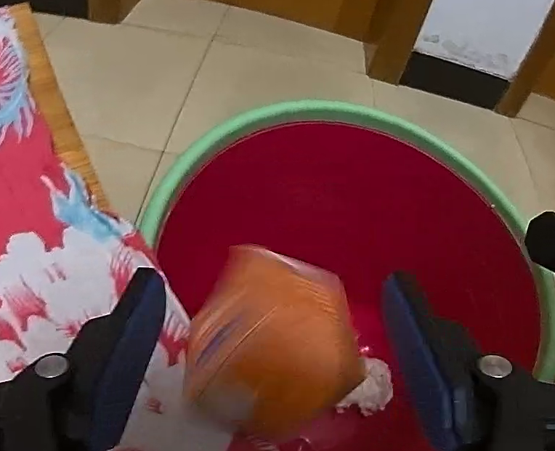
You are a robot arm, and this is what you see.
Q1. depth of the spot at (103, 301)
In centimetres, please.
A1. 16.9

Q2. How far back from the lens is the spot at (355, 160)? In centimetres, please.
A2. 32.2

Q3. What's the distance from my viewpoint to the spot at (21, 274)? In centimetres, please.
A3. 16.7

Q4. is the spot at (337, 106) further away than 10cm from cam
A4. yep

